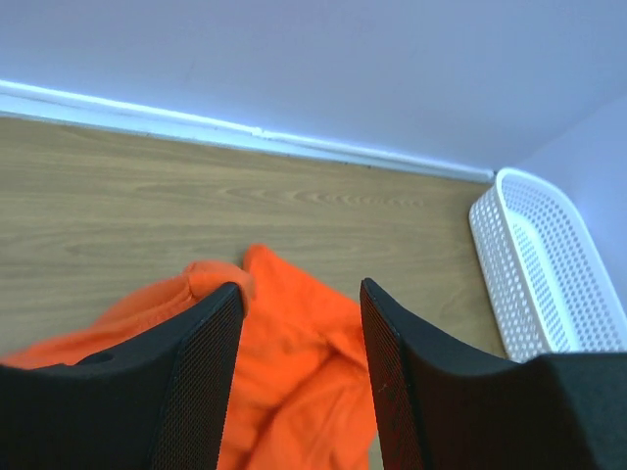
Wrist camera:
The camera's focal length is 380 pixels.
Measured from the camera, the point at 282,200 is 0.48 metres away.
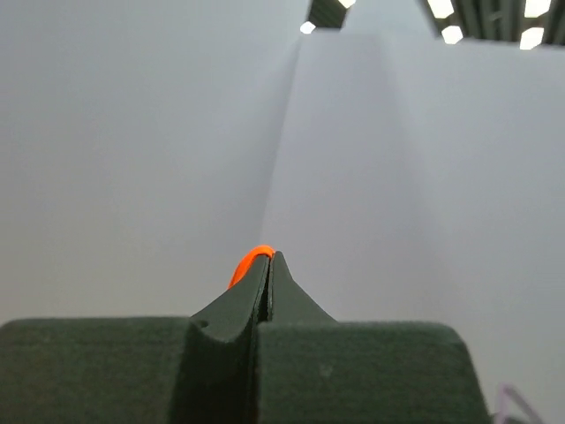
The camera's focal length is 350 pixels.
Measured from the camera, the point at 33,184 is 0.52 metres away.
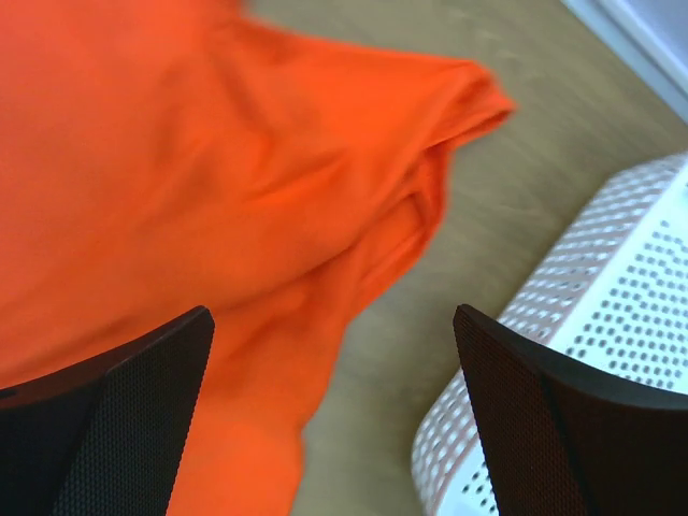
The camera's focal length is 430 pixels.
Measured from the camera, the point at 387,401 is 0.29 metres away.
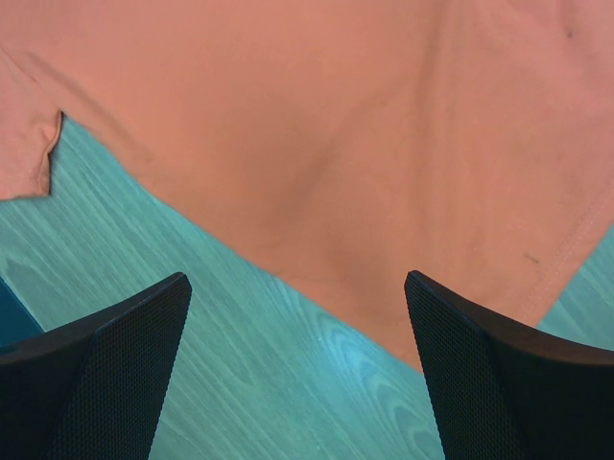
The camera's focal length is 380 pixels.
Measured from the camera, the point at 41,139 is 0.28 metres away.
